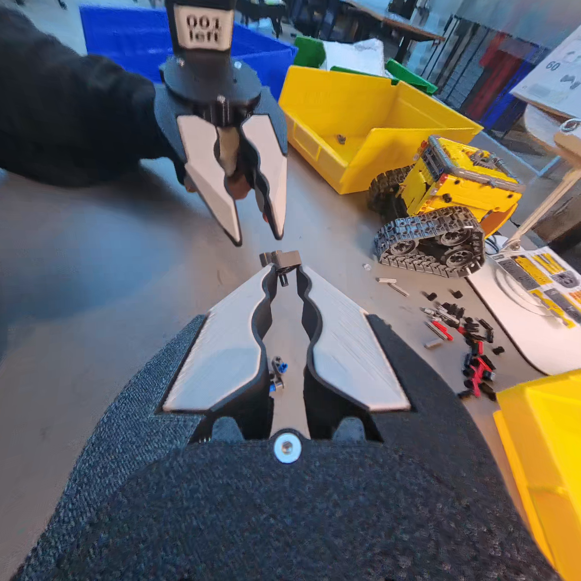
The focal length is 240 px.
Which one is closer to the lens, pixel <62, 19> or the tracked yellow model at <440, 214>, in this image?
tracked yellow model at <440, 214>
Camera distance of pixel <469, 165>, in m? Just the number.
0.257
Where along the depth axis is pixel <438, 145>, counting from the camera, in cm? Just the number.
27.6
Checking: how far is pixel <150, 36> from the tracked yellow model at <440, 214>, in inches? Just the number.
22.1
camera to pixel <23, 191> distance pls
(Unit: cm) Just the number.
25.6
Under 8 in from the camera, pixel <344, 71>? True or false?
False.
